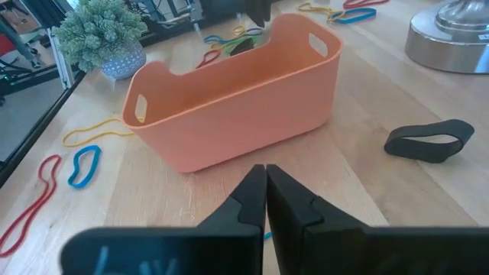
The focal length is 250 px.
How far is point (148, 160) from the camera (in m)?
0.296
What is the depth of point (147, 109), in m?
0.278
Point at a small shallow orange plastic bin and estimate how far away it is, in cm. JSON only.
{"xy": [254, 99], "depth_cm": 20.7}
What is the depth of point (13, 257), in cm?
23.9
